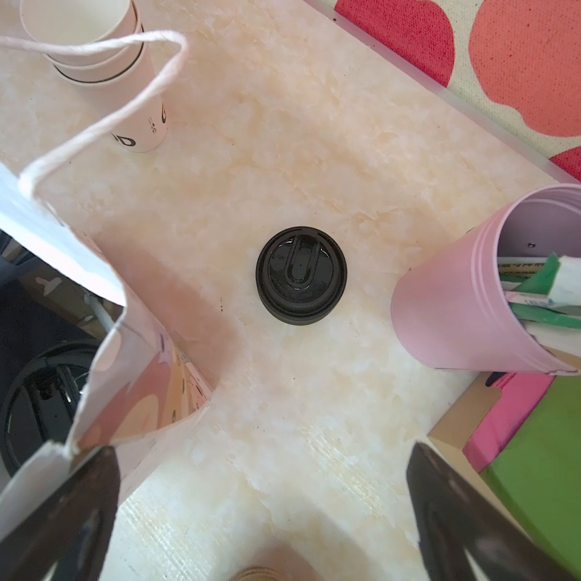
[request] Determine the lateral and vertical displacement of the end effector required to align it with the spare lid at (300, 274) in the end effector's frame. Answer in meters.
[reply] Shift 0.039 m to the right and 0.048 m down.
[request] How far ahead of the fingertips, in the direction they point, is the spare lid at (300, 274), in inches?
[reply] Close to 8.3 in.
